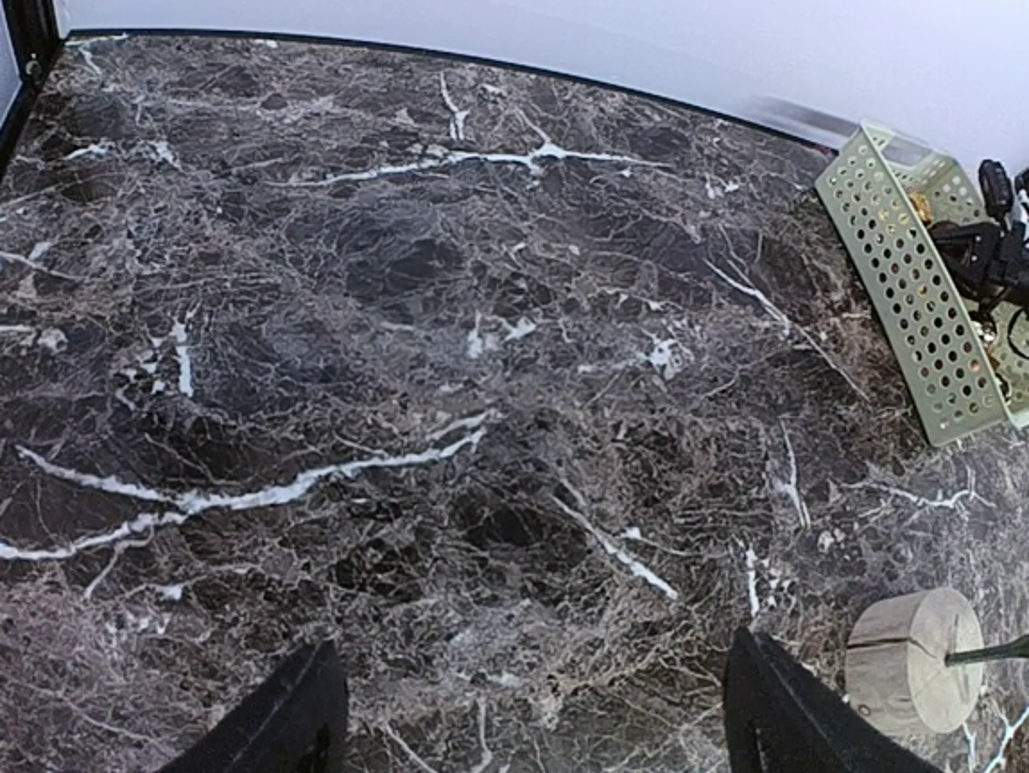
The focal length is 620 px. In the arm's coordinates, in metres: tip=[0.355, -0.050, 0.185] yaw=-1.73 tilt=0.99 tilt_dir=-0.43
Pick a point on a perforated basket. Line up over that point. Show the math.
Perforated basket: at (951, 372)
Going straight down, the gripper lands at: (383, 667)
Error right in the picture ≈ 0.392 m
Error up in the picture ≈ 0.178 m
Picture right, in the arm's axes = (cos(yaw), sin(yaw)) = (cos(-1.73), sin(-1.73)) = (-0.159, -0.987)
Picture up, in the arm's axes = (-sin(yaw), cos(yaw)) = (0.987, -0.159)
Move = error right * picture right + error up * picture up = 0.392 * (-0.159, -0.987) + 0.178 * (0.987, -0.159) = (0.113, -0.415) m
New position = tip + move = (0.355, -0.050) + (0.113, -0.415) = (0.468, -0.465) m
Length of the move = sqrt(0.113^2 + (-0.415)^2) = 0.430 m
Lined up before moving (within 0.02 m)? 0.430 >= 0.02, so no
